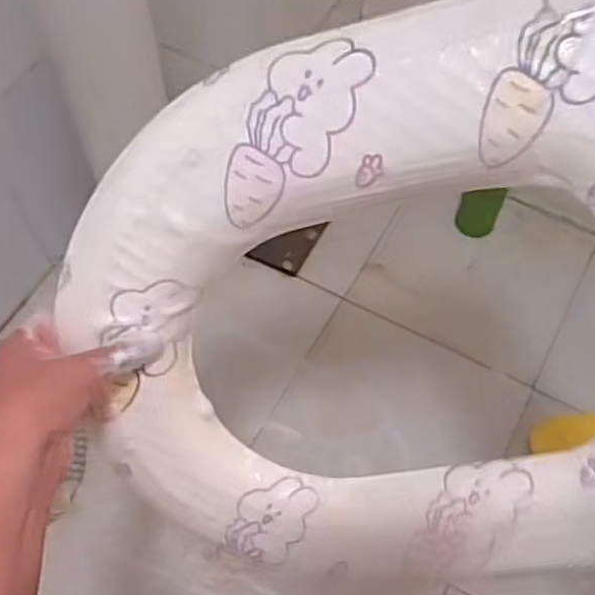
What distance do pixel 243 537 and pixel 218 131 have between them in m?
0.271

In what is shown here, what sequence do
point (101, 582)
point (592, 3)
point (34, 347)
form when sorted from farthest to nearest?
1. point (101, 582)
2. point (34, 347)
3. point (592, 3)

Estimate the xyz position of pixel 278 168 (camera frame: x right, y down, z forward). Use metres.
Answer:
(-0.010, -0.068, 0.390)

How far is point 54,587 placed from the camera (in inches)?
30.51

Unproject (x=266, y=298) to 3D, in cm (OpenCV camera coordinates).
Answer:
(-4.4, 0.7, 101.8)

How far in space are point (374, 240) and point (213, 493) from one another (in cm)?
67.3

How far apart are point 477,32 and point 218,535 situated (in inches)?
13.87

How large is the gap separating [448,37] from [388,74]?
0.034 meters

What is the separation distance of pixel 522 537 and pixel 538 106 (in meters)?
0.266

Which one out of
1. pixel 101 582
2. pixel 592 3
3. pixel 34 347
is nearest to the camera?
pixel 592 3

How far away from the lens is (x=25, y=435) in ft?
1.172

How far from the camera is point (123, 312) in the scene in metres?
0.424

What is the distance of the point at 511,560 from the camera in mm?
438

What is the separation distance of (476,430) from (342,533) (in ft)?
1.593

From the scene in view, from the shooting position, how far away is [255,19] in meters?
0.771

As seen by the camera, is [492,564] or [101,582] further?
[101,582]

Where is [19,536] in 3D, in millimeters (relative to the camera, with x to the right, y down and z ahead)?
(-139, 121, 339)

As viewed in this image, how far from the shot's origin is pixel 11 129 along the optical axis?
869 millimetres

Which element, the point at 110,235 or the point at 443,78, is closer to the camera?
the point at 443,78

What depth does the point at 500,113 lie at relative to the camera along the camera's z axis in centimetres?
35.5

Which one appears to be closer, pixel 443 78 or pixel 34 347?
pixel 443 78

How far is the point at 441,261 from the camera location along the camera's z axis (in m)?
1.058

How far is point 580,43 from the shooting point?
1.131 ft
